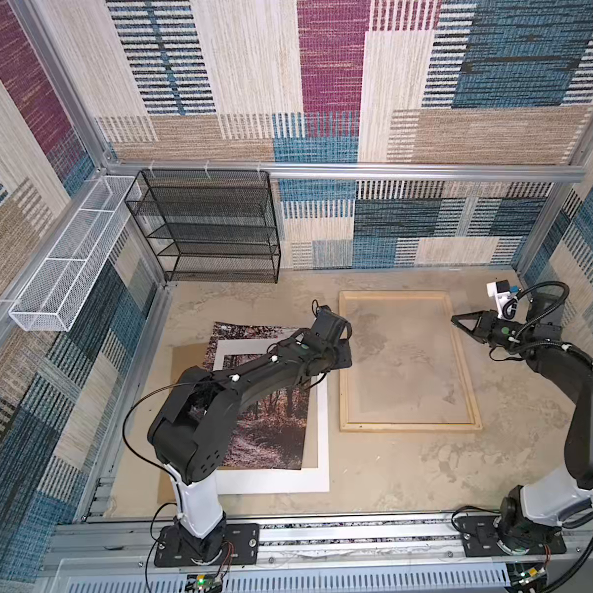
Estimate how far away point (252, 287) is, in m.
1.198
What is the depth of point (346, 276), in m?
1.223
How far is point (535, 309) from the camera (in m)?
0.750
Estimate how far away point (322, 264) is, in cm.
126.0
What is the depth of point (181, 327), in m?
1.098
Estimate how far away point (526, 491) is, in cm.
65.6
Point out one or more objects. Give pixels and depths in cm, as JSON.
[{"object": "autumn forest photo print", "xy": [277, 440], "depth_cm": 88.4}, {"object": "white photo mat board", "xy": [313, 476], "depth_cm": 83.4}, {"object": "aluminium mounting rail", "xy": [309, 558], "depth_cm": 73.9}, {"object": "black wire mesh shelf", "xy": [204, 226], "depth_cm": 112.7}]
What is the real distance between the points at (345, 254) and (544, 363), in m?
0.708
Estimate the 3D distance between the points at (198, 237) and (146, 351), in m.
0.372
